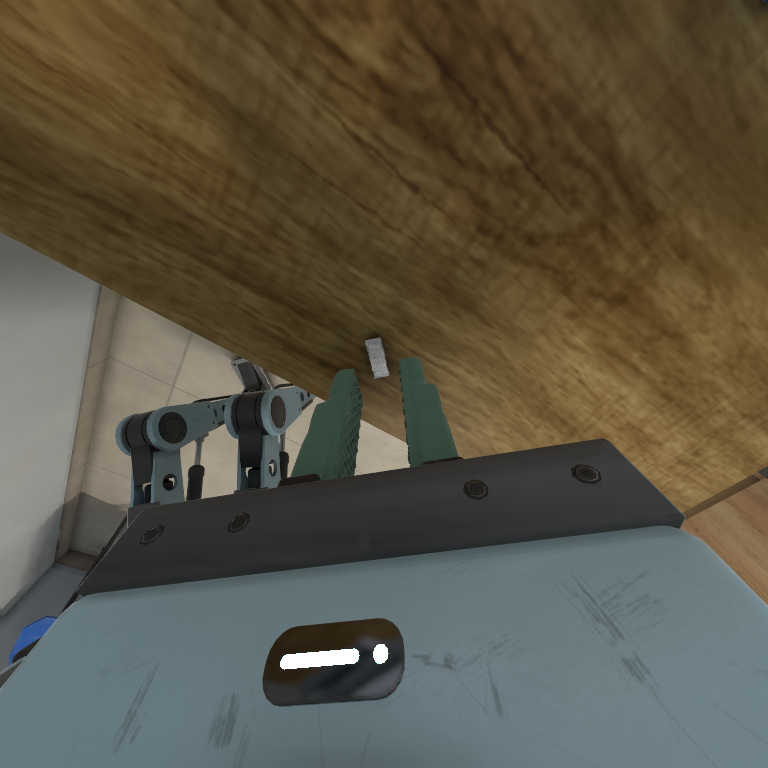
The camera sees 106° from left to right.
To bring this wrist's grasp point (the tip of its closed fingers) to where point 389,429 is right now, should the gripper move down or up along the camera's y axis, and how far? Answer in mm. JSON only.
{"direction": "down", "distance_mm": 34}

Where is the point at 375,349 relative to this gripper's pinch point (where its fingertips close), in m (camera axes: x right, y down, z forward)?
(-0.003, -0.018, 0.013)

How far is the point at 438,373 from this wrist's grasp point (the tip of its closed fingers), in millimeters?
45

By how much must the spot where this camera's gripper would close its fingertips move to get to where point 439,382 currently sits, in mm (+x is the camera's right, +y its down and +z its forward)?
(37, 1, 30)

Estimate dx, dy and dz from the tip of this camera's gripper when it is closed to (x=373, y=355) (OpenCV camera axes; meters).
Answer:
(-0.004, -0.014, 0.015)

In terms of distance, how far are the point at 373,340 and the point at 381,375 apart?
2.3 centimetres

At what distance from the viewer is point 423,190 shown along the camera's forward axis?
13.2cm

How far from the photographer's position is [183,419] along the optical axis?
63.3cm

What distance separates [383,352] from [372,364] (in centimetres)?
1.0

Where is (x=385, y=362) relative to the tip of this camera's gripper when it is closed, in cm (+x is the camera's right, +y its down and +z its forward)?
(0.3, -1.1, 1.8)

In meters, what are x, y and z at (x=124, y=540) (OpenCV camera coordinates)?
(-0.058, 0.035, 0.064)

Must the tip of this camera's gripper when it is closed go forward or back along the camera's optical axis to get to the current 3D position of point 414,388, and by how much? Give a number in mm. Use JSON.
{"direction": "back", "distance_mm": 35}

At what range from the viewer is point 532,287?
6.05 inches

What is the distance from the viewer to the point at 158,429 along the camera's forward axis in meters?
0.571

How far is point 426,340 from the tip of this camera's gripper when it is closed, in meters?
0.039

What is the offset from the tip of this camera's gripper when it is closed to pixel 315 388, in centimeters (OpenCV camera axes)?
(-4.2, 0.5, 3.2)

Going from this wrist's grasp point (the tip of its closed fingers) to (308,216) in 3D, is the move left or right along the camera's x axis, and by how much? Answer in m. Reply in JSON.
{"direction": "left", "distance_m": 0.034}

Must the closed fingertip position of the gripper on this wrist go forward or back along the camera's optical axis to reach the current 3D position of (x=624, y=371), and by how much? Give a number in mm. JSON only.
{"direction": "forward", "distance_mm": 27}

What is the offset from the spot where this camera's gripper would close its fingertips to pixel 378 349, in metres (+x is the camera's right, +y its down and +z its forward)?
(-0.001, -0.018, 0.013)
